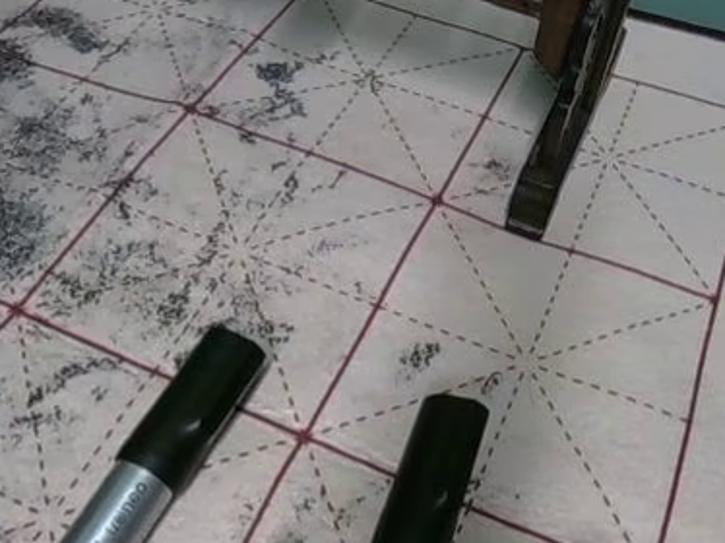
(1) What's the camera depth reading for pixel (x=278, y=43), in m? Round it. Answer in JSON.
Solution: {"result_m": 0.32}
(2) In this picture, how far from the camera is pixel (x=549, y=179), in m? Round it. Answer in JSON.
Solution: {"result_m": 0.25}
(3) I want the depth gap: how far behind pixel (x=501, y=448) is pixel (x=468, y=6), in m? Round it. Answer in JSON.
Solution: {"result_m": 0.13}
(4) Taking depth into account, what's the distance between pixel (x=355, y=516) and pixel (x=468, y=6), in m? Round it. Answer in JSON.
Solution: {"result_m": 0.23}
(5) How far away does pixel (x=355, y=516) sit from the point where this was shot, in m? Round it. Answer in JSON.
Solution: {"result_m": 0.20}
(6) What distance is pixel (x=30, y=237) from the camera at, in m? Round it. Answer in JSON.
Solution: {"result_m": 0.26}
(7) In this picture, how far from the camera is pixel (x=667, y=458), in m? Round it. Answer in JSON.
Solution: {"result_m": 0.20}
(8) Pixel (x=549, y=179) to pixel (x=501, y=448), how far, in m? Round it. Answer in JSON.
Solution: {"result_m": 0.09}
